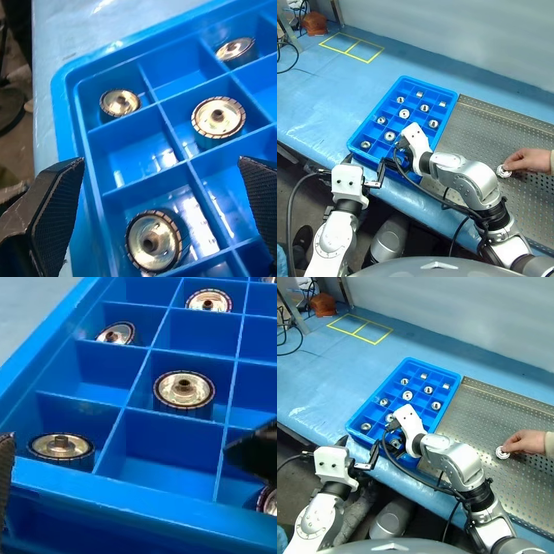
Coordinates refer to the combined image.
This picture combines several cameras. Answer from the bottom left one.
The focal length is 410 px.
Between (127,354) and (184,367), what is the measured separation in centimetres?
3.6

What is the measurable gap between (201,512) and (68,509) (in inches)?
1.93

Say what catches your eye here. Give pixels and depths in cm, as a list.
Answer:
- blue tray (21, 376): 20.5 cm

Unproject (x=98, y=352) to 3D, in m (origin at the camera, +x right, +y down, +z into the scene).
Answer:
(-0.026, -0.040, 0.261)

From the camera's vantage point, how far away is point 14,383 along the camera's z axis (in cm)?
19.8

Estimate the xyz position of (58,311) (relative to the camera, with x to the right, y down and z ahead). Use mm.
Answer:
(-51, -66, 252)

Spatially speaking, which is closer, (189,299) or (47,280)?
(189,299)

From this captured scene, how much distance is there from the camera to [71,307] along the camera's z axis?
10.03 inches

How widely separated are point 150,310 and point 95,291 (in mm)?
41

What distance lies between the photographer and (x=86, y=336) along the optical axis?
0.28 metres

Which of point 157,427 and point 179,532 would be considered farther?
point 157,427

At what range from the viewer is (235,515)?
14.4 centimetres

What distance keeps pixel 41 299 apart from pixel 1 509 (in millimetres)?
367

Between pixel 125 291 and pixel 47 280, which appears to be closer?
pixel 125 291

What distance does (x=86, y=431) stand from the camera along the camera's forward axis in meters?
0.23

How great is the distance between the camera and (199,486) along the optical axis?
8.67 inches

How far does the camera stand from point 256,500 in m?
0.18

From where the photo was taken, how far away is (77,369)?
0.27 metres
